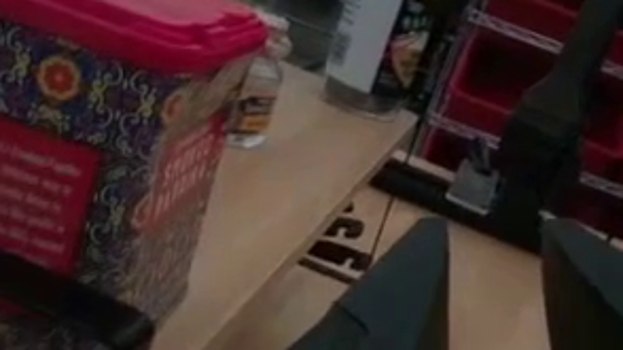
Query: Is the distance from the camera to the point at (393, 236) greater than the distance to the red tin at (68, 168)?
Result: yes
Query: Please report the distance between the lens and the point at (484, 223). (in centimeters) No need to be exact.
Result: 75
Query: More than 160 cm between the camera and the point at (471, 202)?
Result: no
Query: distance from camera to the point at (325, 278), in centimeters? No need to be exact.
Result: 55
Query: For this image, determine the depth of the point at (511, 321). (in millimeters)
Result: 572
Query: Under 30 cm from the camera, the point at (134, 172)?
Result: yes
